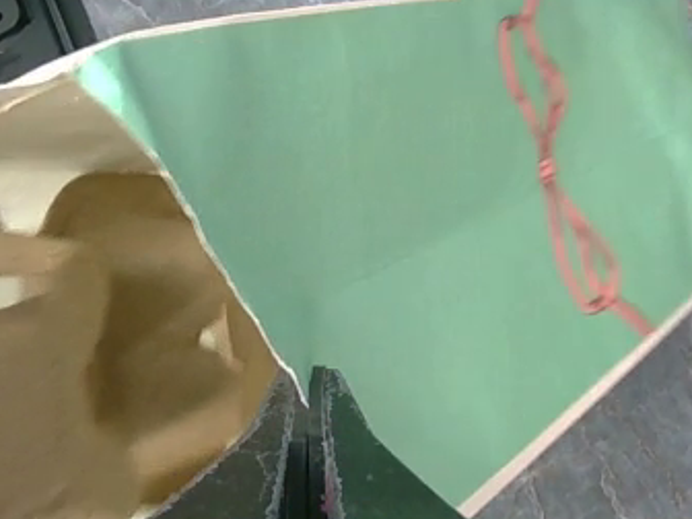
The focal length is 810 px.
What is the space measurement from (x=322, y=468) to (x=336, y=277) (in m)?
0.067

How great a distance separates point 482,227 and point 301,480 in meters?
0.117

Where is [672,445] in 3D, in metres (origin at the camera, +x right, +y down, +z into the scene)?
(0.179, 0.102, 0.444)

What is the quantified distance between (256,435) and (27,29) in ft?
1.497

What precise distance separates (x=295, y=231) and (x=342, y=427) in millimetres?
53

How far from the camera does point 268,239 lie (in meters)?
0.149

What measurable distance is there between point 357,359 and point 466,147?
2.58 inches

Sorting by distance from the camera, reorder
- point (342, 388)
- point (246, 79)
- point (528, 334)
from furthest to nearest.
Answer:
1. point (528, 334)
2. point (246, 79)
3. point (342, 388)

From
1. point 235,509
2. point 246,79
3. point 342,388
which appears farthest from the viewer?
point 246,79

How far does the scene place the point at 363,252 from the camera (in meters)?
0.168

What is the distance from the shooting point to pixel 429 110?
0.189m

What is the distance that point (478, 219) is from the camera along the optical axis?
19.9 centimetres

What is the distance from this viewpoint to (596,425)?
45.0 cm

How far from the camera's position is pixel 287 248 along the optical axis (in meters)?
0.152

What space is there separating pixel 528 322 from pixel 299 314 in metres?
0.080

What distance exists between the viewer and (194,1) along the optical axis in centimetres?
47.5

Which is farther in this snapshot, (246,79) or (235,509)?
(246,79)

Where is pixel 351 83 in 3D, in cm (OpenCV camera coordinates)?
(0.1, -3.7, 17.1)

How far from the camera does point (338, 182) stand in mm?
164

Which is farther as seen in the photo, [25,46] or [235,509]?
[25,46]

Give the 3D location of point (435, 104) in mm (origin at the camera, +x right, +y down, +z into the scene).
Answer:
(21, -36, 191)

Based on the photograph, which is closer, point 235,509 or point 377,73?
point 235,509

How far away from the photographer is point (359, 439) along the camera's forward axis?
0.345 feet
